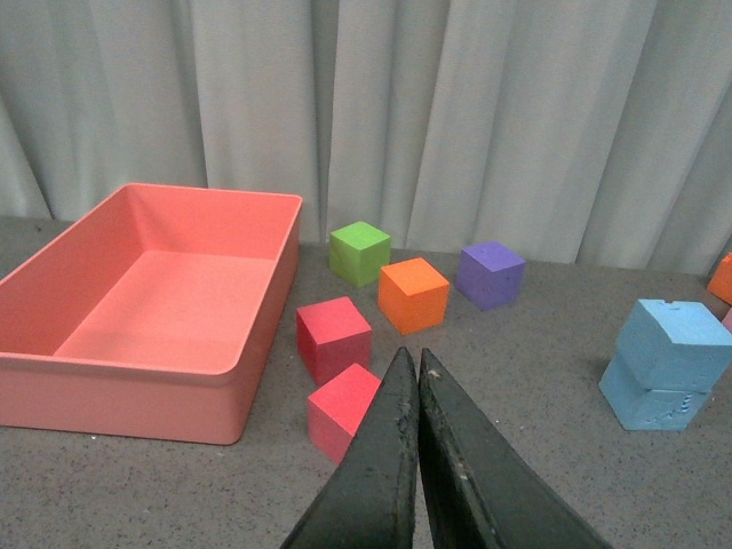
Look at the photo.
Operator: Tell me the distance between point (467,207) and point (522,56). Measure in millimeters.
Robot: 206 mm
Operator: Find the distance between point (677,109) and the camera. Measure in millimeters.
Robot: 581 mm
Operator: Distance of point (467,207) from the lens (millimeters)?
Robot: 667 mm
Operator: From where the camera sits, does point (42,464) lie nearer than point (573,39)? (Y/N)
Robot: Y
